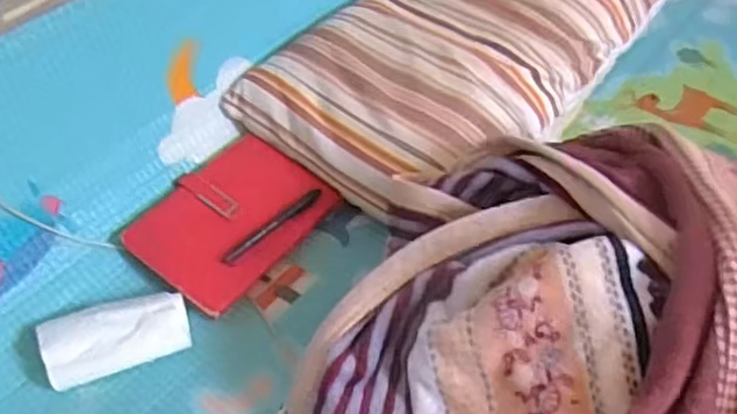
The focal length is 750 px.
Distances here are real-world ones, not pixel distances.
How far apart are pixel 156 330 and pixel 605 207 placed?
44.3cm

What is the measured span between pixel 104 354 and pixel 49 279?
109 mm

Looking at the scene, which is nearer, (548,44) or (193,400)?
(193,400)

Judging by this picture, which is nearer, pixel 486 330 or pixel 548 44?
pixel 486 330

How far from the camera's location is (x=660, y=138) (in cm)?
74.9

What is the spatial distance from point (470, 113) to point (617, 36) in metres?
0.297

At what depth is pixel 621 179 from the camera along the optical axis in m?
0.667

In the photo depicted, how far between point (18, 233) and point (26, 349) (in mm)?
117

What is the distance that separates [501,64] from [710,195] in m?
0.339

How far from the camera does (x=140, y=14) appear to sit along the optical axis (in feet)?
2.655

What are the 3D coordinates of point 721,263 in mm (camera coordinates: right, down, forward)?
(275, 44, 581)

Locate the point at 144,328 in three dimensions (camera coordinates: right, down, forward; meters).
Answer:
(-0.221, 0.120, 0.737)

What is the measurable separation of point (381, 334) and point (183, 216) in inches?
11.05

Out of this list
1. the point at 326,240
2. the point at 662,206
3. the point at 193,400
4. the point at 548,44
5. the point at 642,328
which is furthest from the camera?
the point at 548,44

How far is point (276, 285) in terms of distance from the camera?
2.611 ft

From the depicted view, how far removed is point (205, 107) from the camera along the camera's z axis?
0.886 metres

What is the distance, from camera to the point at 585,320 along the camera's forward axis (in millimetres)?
594

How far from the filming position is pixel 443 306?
66.4 centimetres

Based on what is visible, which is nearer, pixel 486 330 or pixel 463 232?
pixel 486 330

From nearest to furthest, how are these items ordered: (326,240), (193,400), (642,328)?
(642,328)
(193,400)
(326,240)

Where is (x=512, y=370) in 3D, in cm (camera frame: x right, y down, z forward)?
(11.7, 13.3, 60.7)

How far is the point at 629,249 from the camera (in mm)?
611

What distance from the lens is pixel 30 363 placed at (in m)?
0.747
